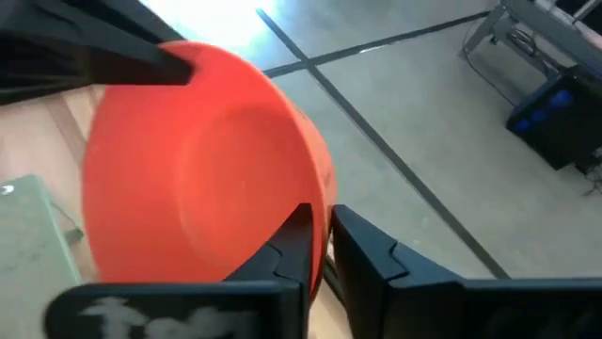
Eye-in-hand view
Measured from the camera, the spot at pixel (510, 307) is 0.04 m away.
Of the spot at pixel (109, 306) and the spot at pixel (399, 119), the shallower in depth is the spot at pixel (109, 306).
From the viewpoint of this photo, the spot at pixel (578, 95) is 1.84 m away.
The spot at pixel (548, 180) appears at a camera distance of 2.05 m.
Of the spot at pixel (388, 154) and the spot at pixel (523, 118), the one farther from the camera is the spot at pixel (523, 118).
The distance of the spot at pixel (510, 307) from the spot at pixel (388, 154) is about 1.85 m.
Between the spot at pixel (578, 95) and the spot at pixel (548, 180), the distance is 0.56 m.
Measured point to point, the spot at pixel (109, 306) and the spot at pixel (399, 119) are 2.12 m apart.
